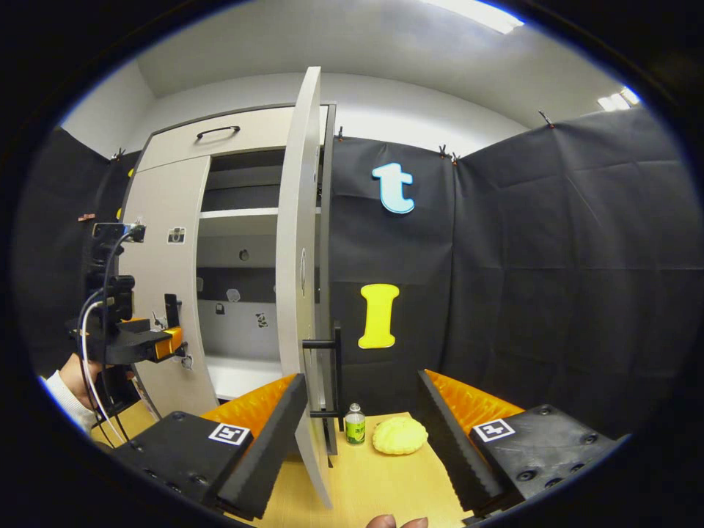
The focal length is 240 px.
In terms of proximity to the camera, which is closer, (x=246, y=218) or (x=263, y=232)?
(x=246, y=218)

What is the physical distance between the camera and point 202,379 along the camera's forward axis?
32.5 centimetres

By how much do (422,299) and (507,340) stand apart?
0.426m

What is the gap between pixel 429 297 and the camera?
3.284 ft

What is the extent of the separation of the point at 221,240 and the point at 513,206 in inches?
42.44

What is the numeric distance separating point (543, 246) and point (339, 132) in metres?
1.040

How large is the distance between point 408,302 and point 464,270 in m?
0.315

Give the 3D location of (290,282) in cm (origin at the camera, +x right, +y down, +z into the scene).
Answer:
(-4.3, 1.5, 16.1)

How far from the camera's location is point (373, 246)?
37.22 inches

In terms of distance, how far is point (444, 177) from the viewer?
105.1 centimetres

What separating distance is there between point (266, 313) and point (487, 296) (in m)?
0.849

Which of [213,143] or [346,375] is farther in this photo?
[346,375]

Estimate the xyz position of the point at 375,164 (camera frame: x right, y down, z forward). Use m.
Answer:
(0.105, -0.509, 0.971)

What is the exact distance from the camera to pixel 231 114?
1.270 feet

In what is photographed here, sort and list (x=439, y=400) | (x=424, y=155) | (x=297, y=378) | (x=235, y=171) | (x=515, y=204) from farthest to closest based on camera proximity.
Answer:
(x=424, y=155)
(x=515, y=204)
(x=235, y=171)
(x=297, y=378)
(x=439, y=400)

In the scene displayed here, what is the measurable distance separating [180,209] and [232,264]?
0.340 meters

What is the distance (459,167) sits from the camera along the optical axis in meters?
1.054

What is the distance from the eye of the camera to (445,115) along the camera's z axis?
1165 millimetres

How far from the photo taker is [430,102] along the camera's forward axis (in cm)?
116.9

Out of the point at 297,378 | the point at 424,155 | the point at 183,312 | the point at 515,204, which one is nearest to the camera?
the point at 297,378

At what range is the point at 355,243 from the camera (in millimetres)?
926

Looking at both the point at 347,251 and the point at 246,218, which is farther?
the point at 347,251

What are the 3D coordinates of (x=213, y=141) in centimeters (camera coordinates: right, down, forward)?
(-29.7, -29.8, 37.5)
